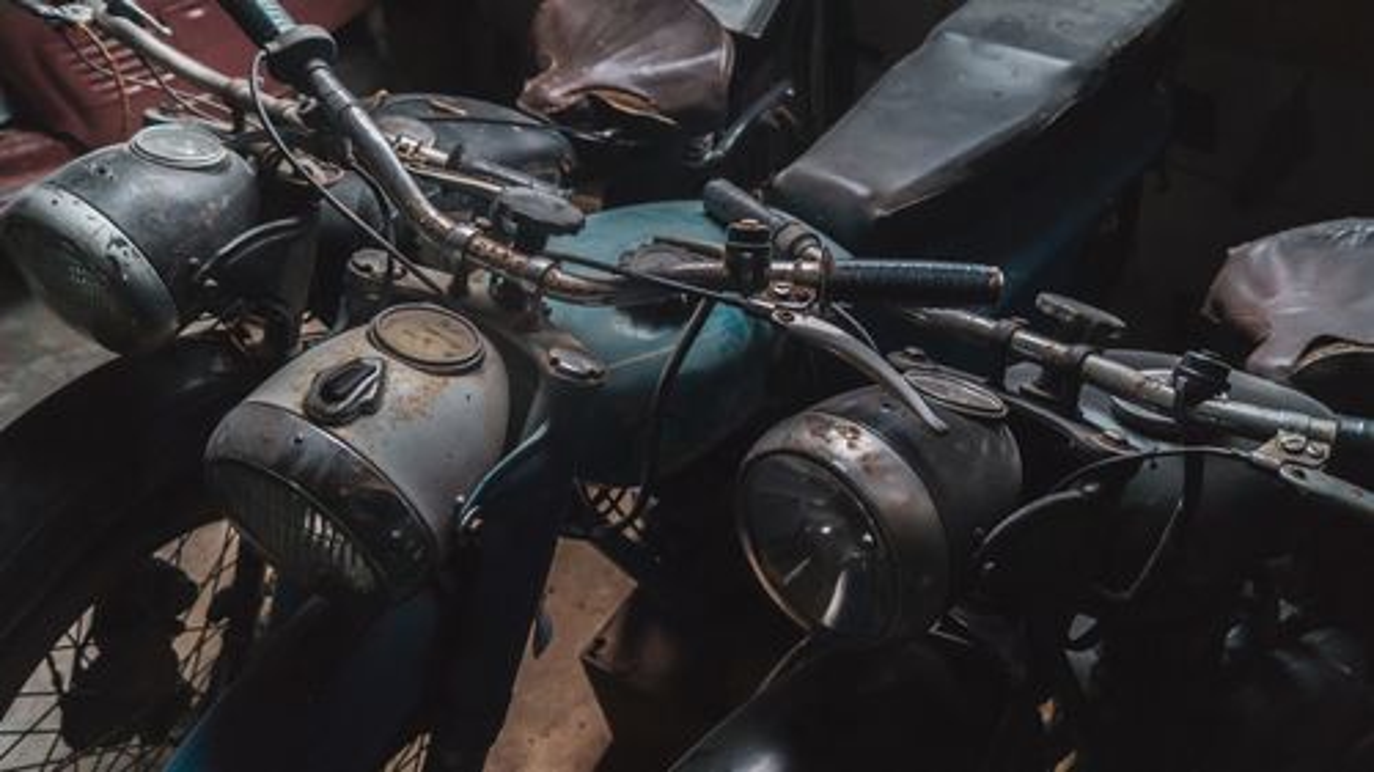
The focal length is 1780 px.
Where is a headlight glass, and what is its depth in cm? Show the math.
Pixel: (817, 548)
Opposite edges: (757, 462), (877, 633)
Size in the image = sqrt((877 - 757)^2 + (633 - 462)^2) = 209 px
Actual size ≈ 14.9 cm
Depth = focal length * actual size / size in the image = 1780 * 14.9 / 209 = 126.9 cm
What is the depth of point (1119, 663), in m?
1.47
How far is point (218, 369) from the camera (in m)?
1.52
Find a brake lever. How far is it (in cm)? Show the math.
Pixel: (858, 361)
Opposite edges: (773, 309), (946, 424)
Size in the image = sqrt((946 - 773)^2 + (424 - 309)^2) = 208 px
Actual size ≈ 14.5 cm
Depth = focal length * actual size / size in the image = 1780 * 14.5 / 208 = 124.1 cm
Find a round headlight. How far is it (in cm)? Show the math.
Pixel: (364, 451)
Opposite edges: (262, 550), (485, 339)
Size in the image = sqrt((485 - 262)^2 + (550 - 339)^2) = 307 px
Actual size ≈ 21.0 cm
Depth = focal length * actual size / size in the image = 1780 * 21.0 / 307 = 121.8 cm
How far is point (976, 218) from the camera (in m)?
1.96
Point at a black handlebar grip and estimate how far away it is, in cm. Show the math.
Pixel: (916, 281)
Opposite edges: (828, 278), (1001, 284)
Size in the image = sqrt((1001 - 828)^2 + (284 - 278)^2) = 173 px
Actual size ≈ 12.7 cm
Depth = focal length * actual size / size in the image = 1780 * 12.7 / 173 = 130.7 cm
